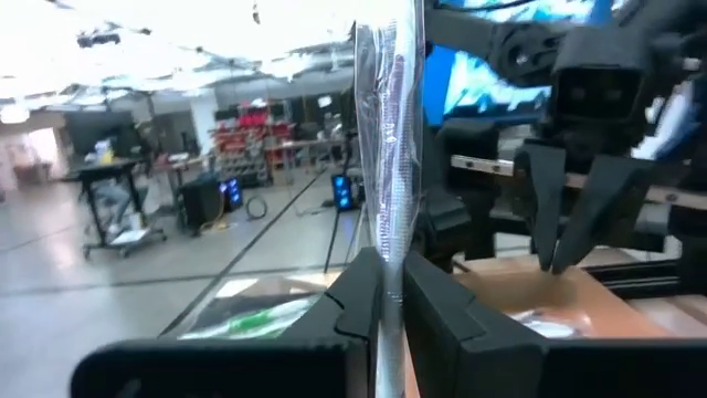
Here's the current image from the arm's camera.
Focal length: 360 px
depth from camera for point (166, 82) Answer: 4.69 m
How far back from the lens is point (157, 83)? Answer: 4.64 m
please estimate depth for point (60, 314) Answer: 2.58 m
Looking at this photo, what's the depth of point (172, 110)? Answer: 4.79 m
How far apart, point to point, are point (49, 180) and point (166, 82)? Answer: 1.91 m
Point (49, 180) is how far from the camera? Answer: 4.47 m
